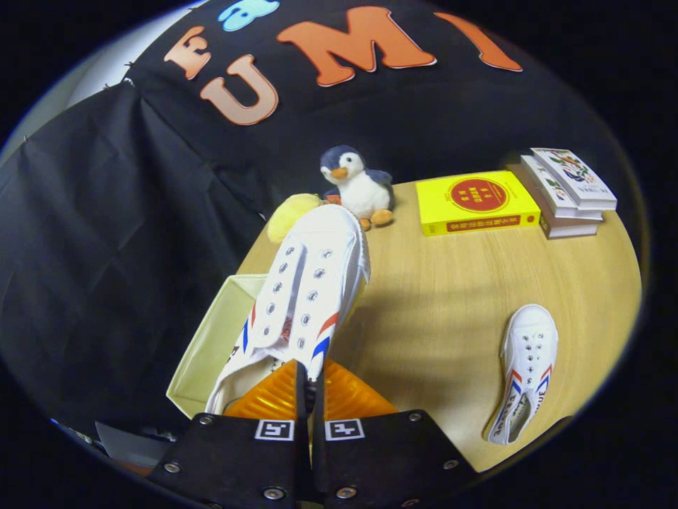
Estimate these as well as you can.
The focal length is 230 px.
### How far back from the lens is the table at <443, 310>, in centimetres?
33.2

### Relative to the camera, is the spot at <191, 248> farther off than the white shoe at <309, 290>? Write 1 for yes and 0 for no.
1

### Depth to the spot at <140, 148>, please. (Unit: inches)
25.4

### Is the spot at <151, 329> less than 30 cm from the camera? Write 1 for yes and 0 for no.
0

